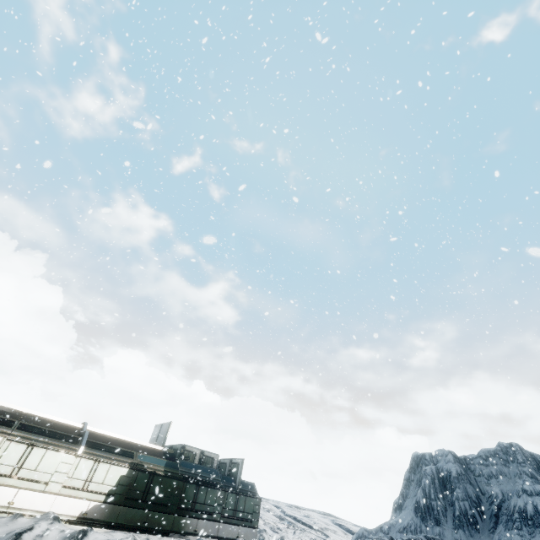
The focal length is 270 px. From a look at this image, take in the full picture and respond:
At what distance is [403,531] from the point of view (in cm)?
2591

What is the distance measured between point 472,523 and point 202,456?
2413 centimetres

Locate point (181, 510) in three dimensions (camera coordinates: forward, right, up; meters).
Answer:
(17.97, -5.87, -16.03)

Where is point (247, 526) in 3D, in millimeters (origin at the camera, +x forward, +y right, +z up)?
(20250, -1677, -19269)

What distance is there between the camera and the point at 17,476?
1394cm

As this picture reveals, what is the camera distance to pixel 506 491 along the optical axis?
24906 mm

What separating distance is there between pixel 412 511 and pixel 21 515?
32.3 meters

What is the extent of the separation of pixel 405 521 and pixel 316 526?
1613 centimetres

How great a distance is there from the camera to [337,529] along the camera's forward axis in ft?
134

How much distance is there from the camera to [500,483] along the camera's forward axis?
2594 cm

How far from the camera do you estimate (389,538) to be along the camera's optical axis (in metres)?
14.3

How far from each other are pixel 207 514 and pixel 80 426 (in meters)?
10.8

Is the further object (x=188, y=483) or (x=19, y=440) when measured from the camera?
(x=188, y=483)

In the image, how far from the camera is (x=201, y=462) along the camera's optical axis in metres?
21.8

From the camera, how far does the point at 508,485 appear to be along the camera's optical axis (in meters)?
25.5

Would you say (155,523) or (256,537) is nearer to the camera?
(155,523)

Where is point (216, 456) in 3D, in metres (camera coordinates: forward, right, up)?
(22.86, -4.54, -15.75)

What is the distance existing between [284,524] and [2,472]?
102 feet

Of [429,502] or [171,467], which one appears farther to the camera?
[429,502]

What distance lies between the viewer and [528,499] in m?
21.1

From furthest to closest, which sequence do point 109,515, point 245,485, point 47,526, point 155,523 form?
point 245,485 → point 155,523 → point 109,515 → point 47,526

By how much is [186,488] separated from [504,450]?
3239cm

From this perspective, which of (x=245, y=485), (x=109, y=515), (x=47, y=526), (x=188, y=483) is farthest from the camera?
(x=245, y=485)
